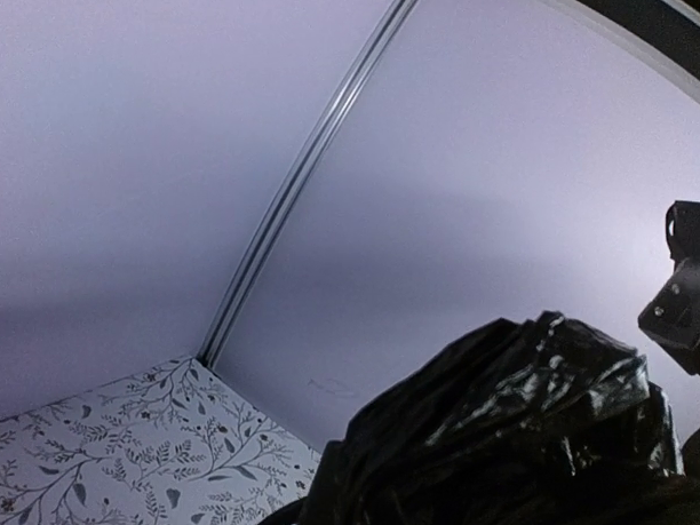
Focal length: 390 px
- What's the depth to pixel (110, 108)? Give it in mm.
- 289 mm
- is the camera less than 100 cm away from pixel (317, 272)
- yes
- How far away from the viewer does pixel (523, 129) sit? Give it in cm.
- 58.5 cm
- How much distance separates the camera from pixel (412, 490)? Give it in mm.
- 73 mm
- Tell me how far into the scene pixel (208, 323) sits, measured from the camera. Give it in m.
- 0.713 m
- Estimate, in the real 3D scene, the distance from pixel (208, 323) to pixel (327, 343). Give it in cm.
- 23.5 cm
